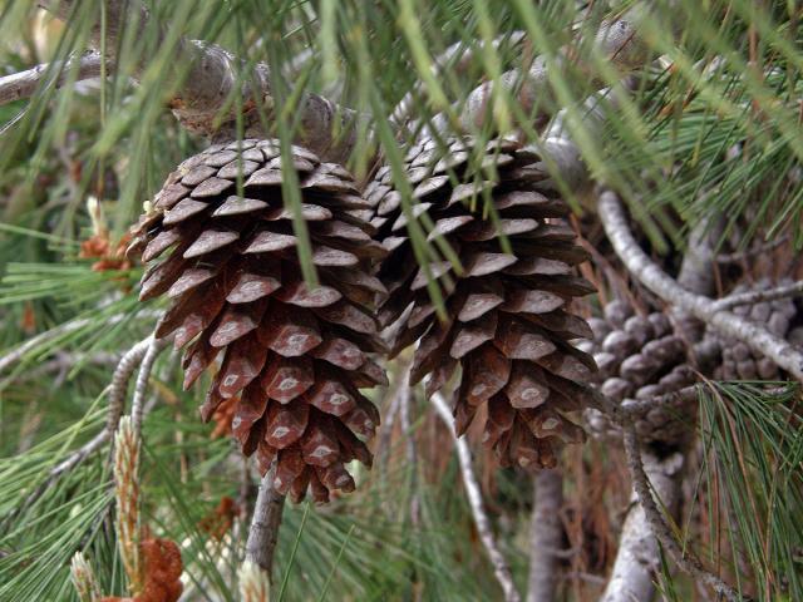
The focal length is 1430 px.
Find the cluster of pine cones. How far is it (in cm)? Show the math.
Location: (370, 292)
Edge pixels: (144, 277), (585, 322)
Size in pixels = √((585 − 144)² + (322 − 277)²) = 443 px
True size ≈ 11.6 cm
Distance from the camera = focal length × true size / size in pixels = 1430 × 11.6 / 443 = 37.4 cm
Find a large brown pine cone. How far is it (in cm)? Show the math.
Location: (272, 305)
Edge pixels: (217, 147), (328, 498)
Size in pixels = √((328 − 217)² + (498 − 147)²) = 368 px
True size ≈ 9.6 cm
Distance from the camera = focal length × true size / size in pixels = 1430 × 9.6 / 368 = 37.3 cm
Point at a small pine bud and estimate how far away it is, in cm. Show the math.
Location: (128, 501)
Edge pixels: (124, 417), (133, 593)
Size in pixels = √((133 − 124)² + (593 − 417)²) = 176 px
True size ≈ 4.7 cm
Distance from the camera = focal length × true size / size in pixels = 1430 × 4.7 / 176 = 38.2 cm
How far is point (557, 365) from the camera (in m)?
0.380
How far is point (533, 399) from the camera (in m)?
0.375
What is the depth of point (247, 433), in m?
0.377
